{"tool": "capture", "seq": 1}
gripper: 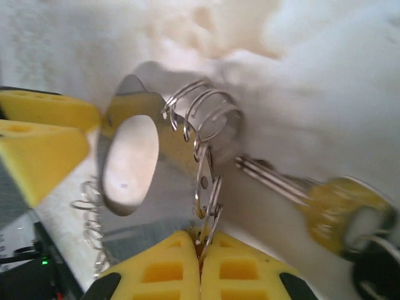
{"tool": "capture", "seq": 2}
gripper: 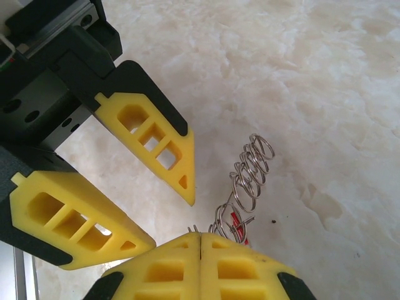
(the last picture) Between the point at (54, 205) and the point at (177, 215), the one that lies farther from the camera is the point at (177, 215).
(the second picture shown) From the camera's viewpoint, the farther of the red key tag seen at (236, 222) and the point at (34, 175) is the red key tag seen at (236, 222).
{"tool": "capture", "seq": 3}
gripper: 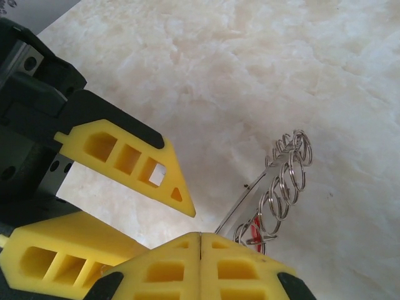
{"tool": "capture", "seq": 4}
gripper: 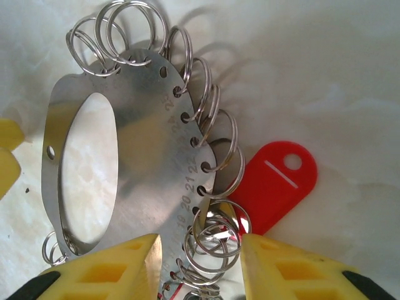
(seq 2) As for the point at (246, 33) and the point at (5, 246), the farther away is the point at (246, 33).
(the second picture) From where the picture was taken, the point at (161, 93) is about 11 centimetres away.
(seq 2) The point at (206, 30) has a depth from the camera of 39 centimetres.
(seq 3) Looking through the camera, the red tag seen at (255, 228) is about 22 centimetres away.
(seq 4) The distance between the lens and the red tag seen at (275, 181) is 9 centimetres.
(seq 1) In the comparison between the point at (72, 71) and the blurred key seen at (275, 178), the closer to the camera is the blurred key seen at (275, 178).
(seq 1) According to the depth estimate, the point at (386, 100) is 6 centimetres from the camera.
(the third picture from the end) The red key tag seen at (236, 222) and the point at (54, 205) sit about 17 centimetres from each other.
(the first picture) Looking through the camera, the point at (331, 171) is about 8 centimetres away.
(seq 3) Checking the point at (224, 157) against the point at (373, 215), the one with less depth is the point at (373, 215).
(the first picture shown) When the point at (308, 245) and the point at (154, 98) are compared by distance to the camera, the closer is the point at (308, 245).
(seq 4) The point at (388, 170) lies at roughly 7 centimetres from the camera.
